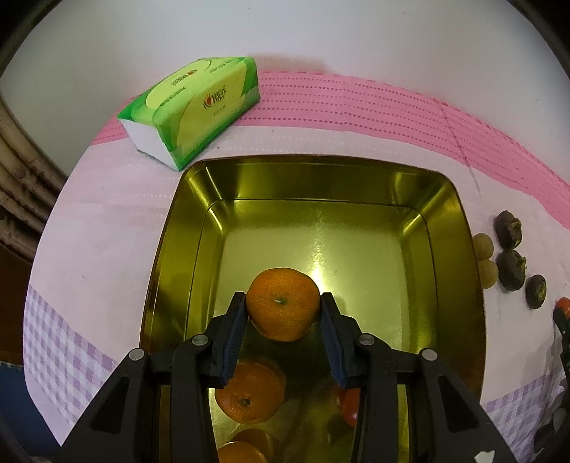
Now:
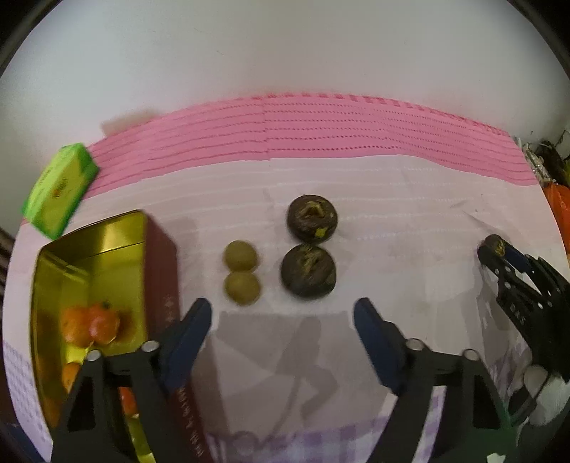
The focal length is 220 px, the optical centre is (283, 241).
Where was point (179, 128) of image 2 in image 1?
[369, 96]
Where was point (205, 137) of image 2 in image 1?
[405, 118]
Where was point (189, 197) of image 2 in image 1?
hidden
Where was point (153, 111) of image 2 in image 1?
[325, 66]
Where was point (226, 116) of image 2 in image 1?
[415, 106]
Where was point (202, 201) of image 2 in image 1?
hidden
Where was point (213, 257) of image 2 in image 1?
hidden
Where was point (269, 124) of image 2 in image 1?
[454, 131]
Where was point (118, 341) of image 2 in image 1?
hidden
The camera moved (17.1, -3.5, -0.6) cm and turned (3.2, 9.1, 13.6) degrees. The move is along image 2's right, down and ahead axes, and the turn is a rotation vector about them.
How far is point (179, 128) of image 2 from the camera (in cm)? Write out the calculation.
Match in image 1: (369, 96)
Lens distortion: too large to triangulate
Estimated depth ≈ 25.0 cm
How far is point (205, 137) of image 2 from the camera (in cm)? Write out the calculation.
Match in image 1: (405, 118)
Lens distortion: too large to triangulate
Estimated depth ≈ 23.6 cm
